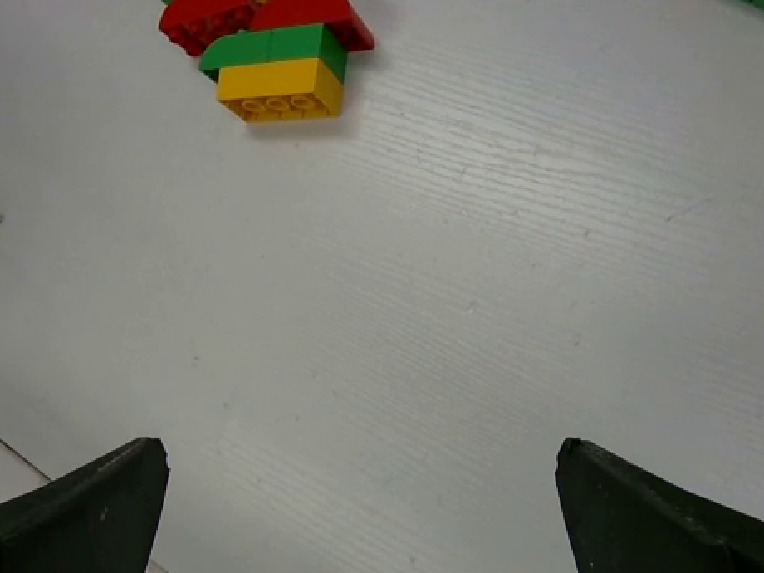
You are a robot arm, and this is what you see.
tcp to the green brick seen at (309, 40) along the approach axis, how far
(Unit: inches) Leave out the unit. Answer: 10.7
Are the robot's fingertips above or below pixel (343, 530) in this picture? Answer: above
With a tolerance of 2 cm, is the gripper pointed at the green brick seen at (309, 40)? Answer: nope
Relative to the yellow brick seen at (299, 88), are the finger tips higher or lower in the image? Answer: lower
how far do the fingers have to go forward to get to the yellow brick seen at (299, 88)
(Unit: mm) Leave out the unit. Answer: 252
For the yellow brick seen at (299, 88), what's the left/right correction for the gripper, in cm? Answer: left by 3.2
